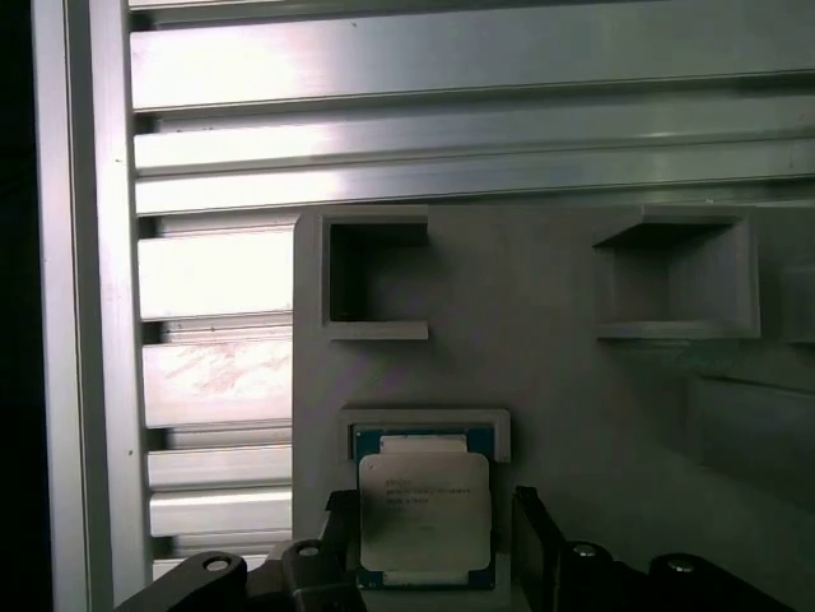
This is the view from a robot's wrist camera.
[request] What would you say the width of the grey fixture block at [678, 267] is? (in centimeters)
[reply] 5.0 cm.
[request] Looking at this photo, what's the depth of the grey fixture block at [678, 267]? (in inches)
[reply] 6.8 in.
